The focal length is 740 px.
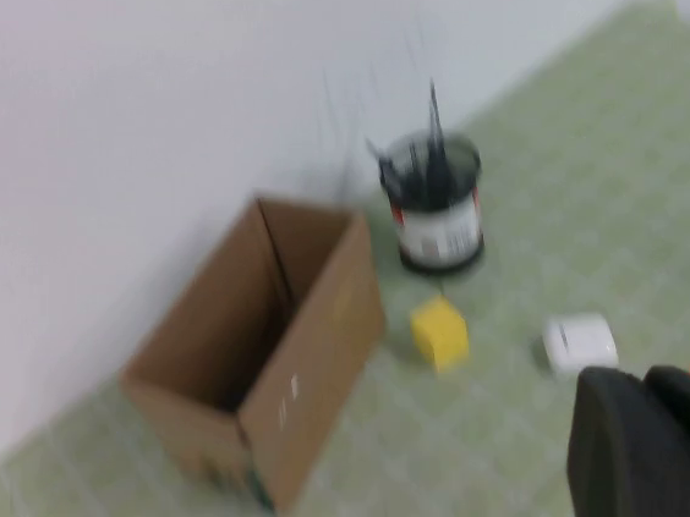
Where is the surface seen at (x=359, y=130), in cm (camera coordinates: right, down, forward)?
(1.4, -12.8, 74.3)

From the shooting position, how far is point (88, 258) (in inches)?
24.37

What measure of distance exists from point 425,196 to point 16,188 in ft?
1.055

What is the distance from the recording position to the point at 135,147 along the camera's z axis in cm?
59.4

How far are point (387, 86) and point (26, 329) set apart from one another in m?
0.399

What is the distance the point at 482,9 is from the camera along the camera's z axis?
0.769 meters

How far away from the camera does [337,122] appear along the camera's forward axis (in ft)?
2.361

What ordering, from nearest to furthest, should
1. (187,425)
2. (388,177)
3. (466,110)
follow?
(187,425) → (388,177) → (466,110)

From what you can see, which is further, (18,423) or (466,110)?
(466,110)

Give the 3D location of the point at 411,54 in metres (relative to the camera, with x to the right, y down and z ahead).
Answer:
(0.066, -0.201, 0.737)

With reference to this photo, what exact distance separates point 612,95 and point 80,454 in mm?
646

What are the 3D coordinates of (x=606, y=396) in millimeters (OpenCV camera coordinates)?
(35, 18, 98)

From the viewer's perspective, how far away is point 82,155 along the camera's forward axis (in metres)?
0.570

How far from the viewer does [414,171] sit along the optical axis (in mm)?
648

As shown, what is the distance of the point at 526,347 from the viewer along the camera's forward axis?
61.8cm

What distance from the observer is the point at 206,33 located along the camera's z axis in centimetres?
58.3

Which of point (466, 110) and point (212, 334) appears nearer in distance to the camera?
point (212, 334)

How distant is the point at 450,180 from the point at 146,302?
0.296 meters

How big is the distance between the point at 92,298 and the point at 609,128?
53.7 centimetres

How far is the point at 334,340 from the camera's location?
1.856ft

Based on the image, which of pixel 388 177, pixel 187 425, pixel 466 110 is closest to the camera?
pixel 187 425

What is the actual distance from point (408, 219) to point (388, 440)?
0.628ft
